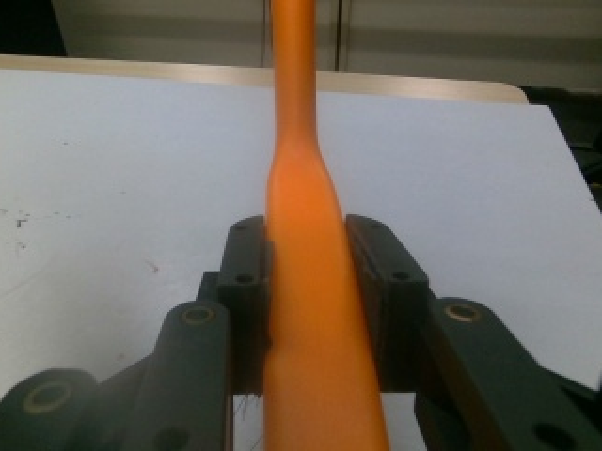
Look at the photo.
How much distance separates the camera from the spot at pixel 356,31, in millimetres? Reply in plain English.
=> In camera coordinates, the spot at pixel 356,31 has a depth of 1344 mm.
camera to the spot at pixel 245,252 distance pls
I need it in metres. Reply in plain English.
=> From the lens, the spot at pixel 245,252 is about 0.089 m away.
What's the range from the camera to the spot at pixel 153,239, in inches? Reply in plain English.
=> The depth of the spot at pixel 153,239 is 8.8 in.
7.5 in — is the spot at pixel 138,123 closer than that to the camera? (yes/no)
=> No
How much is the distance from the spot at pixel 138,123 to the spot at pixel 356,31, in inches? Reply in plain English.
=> As the crow flies, the spot at pixel 138,123 to the spot at pixel 356,31 is 46.9 in.
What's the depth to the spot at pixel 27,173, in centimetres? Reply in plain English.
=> The distance from the camera to the spot at pixel 27,173 is 27.6 cm.
